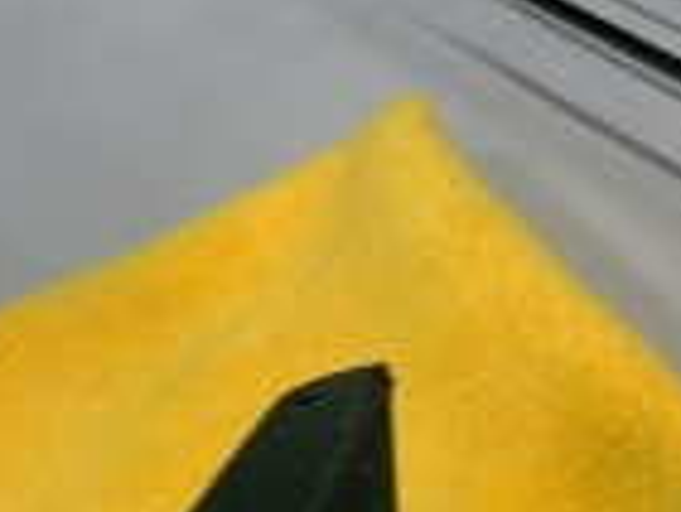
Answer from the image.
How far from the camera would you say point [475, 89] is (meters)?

~0.266 meters

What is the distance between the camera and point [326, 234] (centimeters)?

~21.1 centimeters

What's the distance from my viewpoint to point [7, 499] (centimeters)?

~19.3 centimeters

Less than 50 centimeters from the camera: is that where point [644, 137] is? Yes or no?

yes

